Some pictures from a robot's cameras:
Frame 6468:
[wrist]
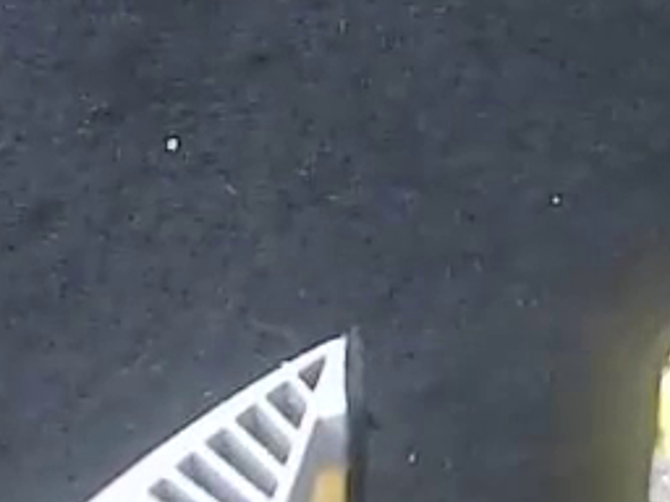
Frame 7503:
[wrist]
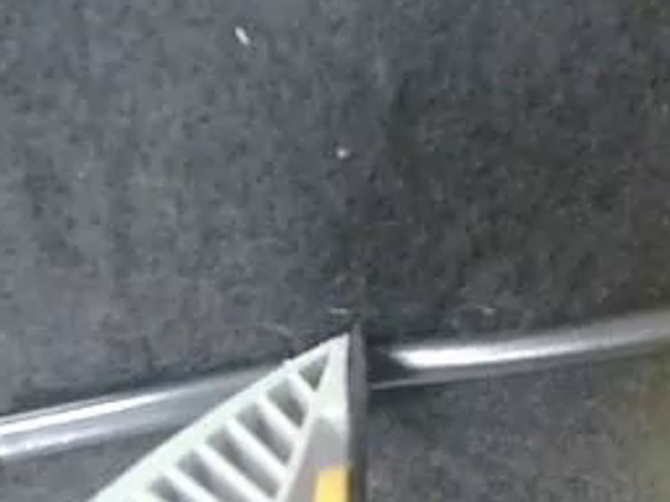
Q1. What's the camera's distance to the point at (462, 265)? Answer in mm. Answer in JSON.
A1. {"result_mm": 115}

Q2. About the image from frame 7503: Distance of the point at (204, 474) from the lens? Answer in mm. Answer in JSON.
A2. {"result_mm": 105}

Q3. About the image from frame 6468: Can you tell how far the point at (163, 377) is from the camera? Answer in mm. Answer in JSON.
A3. {"result_mm": 183}

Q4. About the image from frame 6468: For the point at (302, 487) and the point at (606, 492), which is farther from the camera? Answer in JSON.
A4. {"result": "point at (606, 492)"}

